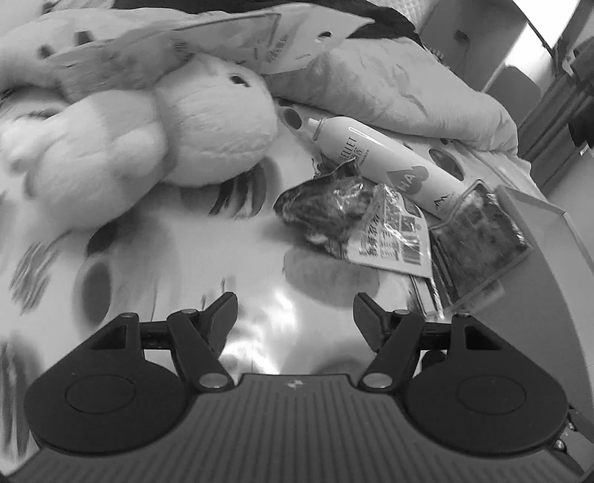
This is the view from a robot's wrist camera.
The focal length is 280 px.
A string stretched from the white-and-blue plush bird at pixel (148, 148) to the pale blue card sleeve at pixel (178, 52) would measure 94 millimeters.
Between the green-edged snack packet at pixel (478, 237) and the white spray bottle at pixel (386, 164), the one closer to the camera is the green-edged snack packet.
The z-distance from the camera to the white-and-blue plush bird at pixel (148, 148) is 151 millimeters.
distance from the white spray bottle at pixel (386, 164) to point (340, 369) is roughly 224 millimeters
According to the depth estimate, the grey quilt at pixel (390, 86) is 429 millimeters from the camera.
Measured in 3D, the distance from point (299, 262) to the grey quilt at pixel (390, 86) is 385 millimeters.
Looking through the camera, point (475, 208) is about 237 millimeters away.
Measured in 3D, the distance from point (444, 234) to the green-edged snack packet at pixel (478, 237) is 43 millimeters.
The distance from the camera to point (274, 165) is 295 millimeters.
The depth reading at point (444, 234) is 270 millimeters.
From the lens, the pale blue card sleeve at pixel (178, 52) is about 173 millimeters away.
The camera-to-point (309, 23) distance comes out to 205 millimeters.
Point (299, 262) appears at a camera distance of 235 millimeters.
